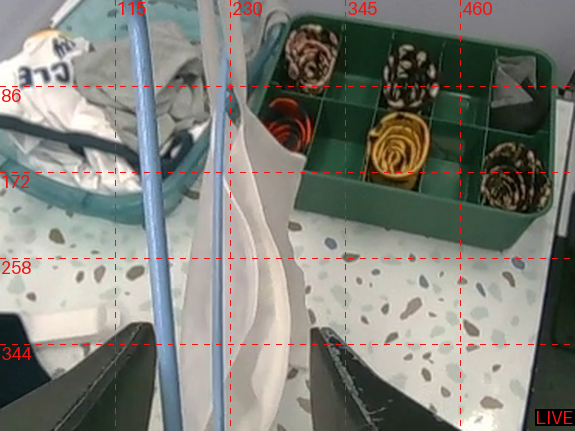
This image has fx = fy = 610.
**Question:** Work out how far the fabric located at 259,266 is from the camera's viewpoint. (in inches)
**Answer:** Roughly 11.5 inches from the viewpoint.

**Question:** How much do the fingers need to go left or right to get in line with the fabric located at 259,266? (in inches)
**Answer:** Just about 0.3 inches right.

